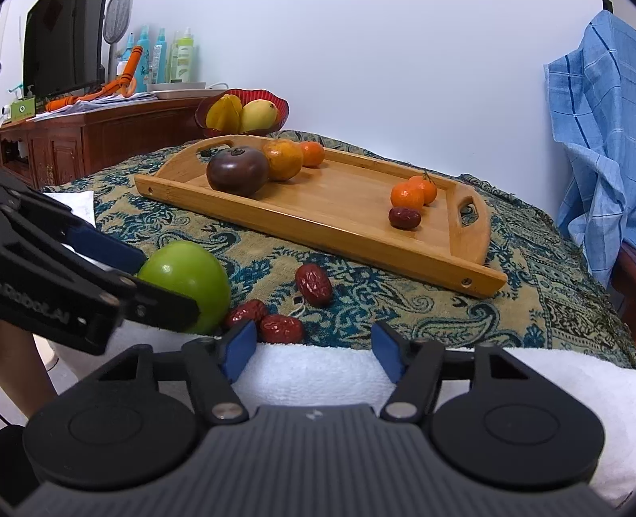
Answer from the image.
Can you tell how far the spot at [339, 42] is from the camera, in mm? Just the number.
640
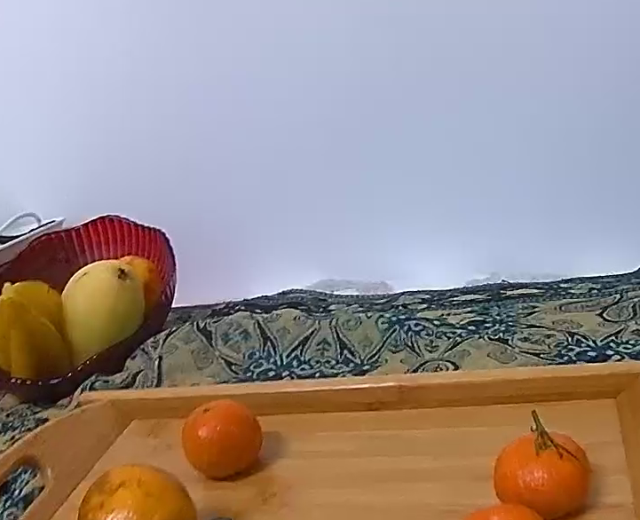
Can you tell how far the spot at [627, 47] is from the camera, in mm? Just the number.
572
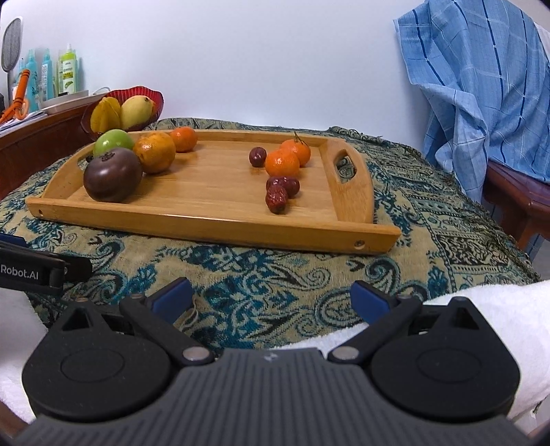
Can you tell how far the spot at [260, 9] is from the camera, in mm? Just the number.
533
